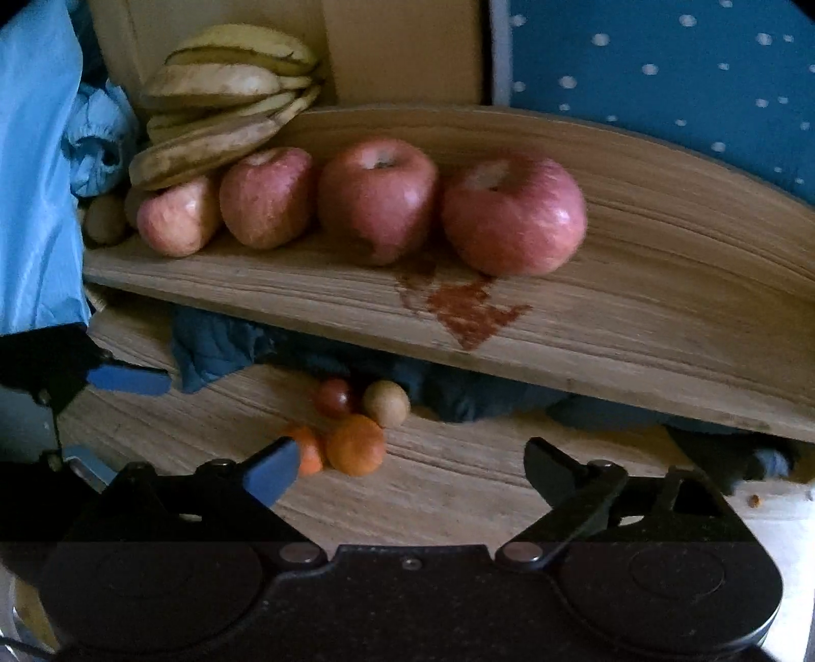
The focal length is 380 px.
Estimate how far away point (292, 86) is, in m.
0.183
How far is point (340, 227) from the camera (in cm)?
17.6
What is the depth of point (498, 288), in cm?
18.3
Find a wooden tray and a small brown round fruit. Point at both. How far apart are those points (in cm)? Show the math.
Wooden tray: pixel (683, 306), depth ~ 16.4 cm
Small brown round fruit: pixel (386, 401), depth ~ 19.9 cm
Gap in the image plane ~ 16.5 cm
Depth gap = 19.9 - 16.4 = 3.5 cm
Straight-line distance = sqrt(gap in the image plane**2 + depth gap**2) = sqrt(16.5**2 + 3.5**2) = 16.9 cm
